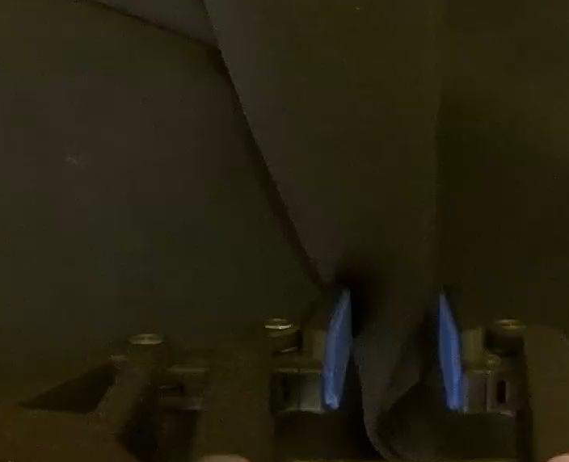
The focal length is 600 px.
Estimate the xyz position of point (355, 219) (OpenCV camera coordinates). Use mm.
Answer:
(17, -3, 145)

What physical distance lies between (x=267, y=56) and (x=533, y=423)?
115 millimetres

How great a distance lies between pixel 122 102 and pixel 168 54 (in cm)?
1.8

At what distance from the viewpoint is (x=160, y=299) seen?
0.153 metres

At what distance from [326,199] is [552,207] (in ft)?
0.215

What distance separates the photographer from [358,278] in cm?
14.3

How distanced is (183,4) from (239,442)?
0.128 metres

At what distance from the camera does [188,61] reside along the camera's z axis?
0.523 feet

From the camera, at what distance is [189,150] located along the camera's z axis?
0.516 ft

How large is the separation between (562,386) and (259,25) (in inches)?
4.65

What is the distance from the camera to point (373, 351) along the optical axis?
0.139 m

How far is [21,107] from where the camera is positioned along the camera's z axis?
15.3 cm

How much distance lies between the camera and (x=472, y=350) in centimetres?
10.5

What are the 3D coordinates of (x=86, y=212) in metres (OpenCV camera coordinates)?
(-0.052, -0.004, 0.153)

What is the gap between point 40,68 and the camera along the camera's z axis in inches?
6.07

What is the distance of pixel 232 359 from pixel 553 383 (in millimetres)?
49

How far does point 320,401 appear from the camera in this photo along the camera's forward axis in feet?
0.332

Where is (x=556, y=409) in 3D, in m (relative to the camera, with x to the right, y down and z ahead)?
(0.035, 0.025, 0.072)
